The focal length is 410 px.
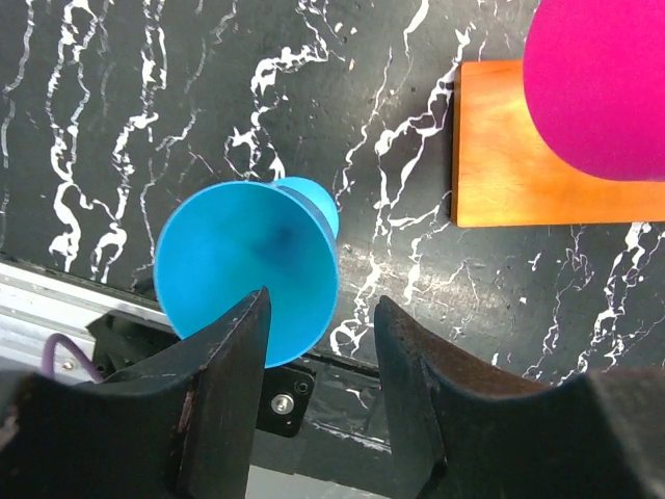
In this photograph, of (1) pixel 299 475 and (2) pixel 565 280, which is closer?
(2) pixel 565 280

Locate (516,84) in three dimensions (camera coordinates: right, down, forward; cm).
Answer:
(13.7, -11.9, 28.8)

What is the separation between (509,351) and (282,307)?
232 mm

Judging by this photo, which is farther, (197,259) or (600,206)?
(600,206)

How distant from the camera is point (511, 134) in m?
0.29

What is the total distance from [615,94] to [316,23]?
0.821ft

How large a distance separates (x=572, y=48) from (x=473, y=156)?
189 millimetres

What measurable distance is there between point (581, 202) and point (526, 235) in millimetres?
46

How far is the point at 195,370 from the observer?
0.08 meters

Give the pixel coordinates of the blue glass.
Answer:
[244,265]

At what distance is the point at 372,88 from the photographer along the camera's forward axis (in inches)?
12.22

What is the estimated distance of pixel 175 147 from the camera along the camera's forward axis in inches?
12.78

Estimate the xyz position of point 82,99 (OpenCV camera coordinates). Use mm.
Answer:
(-192, -121, 319)

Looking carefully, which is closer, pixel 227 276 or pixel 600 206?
pixel 227 276

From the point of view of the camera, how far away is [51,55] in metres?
0.31

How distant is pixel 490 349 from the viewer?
0.35 meters

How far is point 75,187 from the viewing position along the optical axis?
33.4 centimetres

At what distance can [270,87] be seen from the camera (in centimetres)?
31.3
